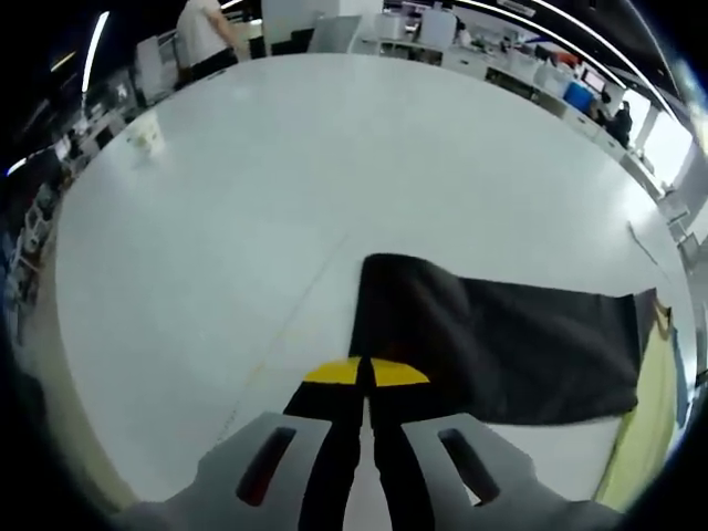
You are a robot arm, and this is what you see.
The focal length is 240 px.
(1) Can you tell if the spot at pixel column 447, row 201 is more than 40 cm away from the camera?
Solution: nope
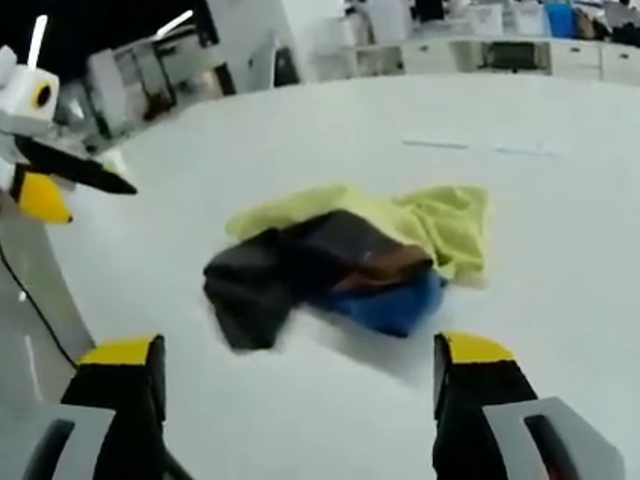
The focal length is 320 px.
(2) Can you tell if the spot at pixel column 533, row 194 is more than 21 cm away from the camera?
Solution: yep
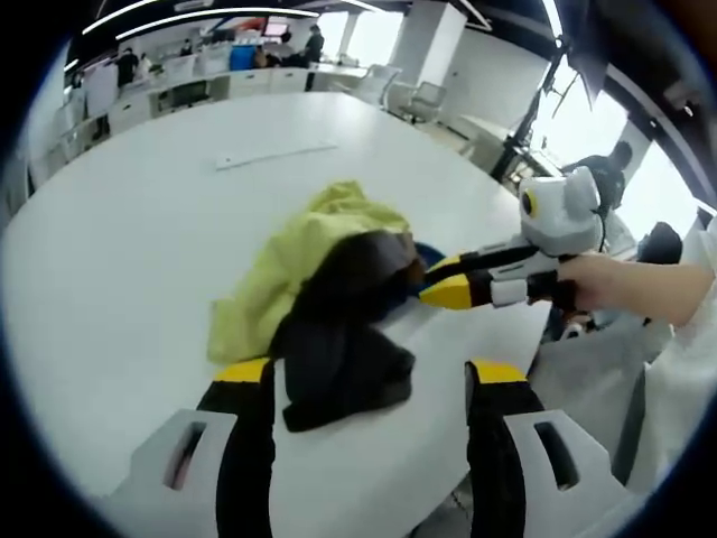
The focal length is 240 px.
(3) Can you tell if the spot at pixel column 436, row 334 is more than 12 cm away from the camera?
Solution: yep
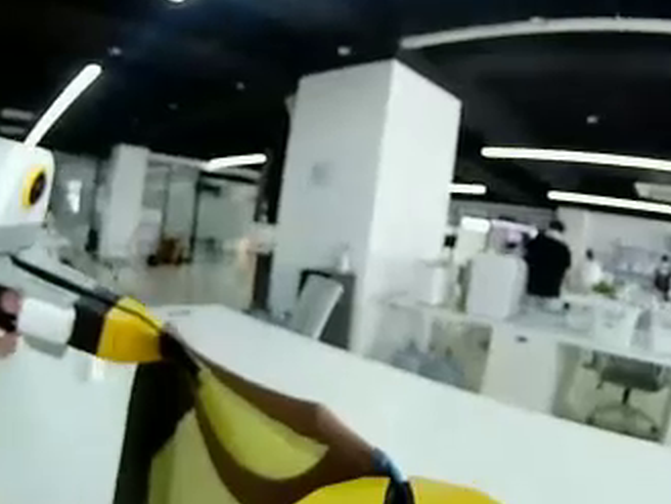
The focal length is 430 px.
(4) Can you tell if the spot at pixel column 661, row 468 is more than 43 cm away from the camera?
Solution: yep
